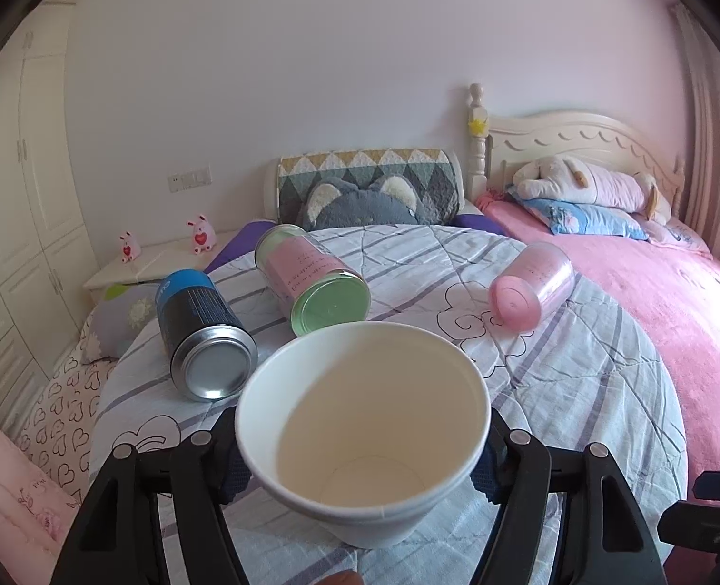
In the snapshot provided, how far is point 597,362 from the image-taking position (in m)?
0.182

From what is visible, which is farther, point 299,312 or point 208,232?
point 208,232

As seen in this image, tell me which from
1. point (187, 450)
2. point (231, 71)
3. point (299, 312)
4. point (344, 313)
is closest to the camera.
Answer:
point (187, 450)

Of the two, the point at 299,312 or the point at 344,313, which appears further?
the point at 344,313

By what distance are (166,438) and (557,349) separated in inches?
12.21

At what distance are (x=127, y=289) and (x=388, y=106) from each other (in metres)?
1.319

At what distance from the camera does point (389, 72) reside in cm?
95.8

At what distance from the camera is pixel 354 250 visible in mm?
395

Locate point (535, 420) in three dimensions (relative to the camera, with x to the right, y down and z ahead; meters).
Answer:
(0.115, 0.082, 0.153)

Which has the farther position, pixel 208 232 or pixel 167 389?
pixel 208 232

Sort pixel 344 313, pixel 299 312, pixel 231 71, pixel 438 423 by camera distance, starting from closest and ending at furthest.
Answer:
1. pixel 438 423
2. pixel 299 312
3. pixel 344 313
4. pixel 231 71

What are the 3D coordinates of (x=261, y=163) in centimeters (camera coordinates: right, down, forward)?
(-43.1, -57.2, 116.1)

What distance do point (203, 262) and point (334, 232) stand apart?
0.820m

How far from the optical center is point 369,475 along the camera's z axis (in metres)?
0.119

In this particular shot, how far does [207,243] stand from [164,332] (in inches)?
43.31

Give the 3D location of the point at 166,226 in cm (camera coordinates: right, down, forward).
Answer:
(-102.7, -35.8, 128.7)

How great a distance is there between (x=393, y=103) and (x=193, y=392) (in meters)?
1.239

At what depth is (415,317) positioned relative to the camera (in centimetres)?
26.1

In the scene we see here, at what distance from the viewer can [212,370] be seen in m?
0.173

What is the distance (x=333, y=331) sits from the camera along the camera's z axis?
107 millimetres

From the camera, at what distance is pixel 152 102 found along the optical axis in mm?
946

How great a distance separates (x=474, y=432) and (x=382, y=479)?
0.228ft

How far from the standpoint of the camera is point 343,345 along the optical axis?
0.108 meters
